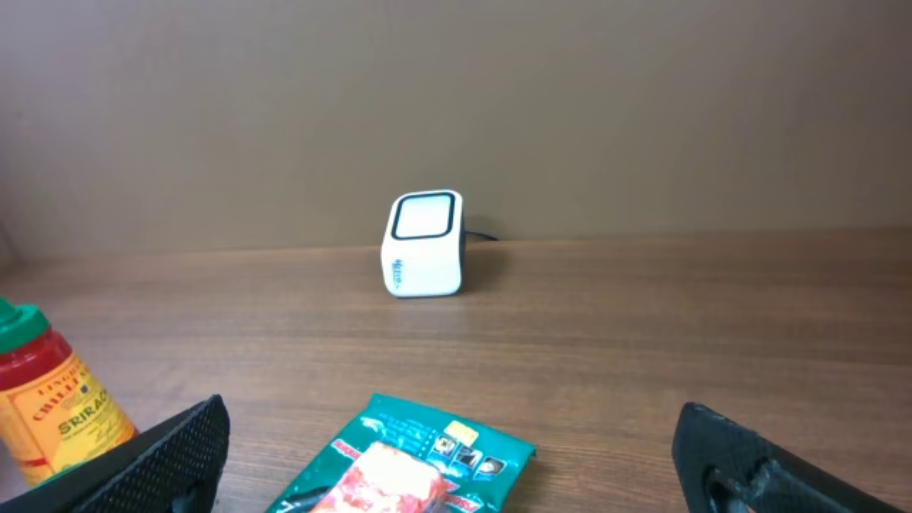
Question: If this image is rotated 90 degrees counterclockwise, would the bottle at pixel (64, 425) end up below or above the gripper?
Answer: below

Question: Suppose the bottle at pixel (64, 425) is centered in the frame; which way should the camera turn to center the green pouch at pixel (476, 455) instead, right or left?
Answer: right

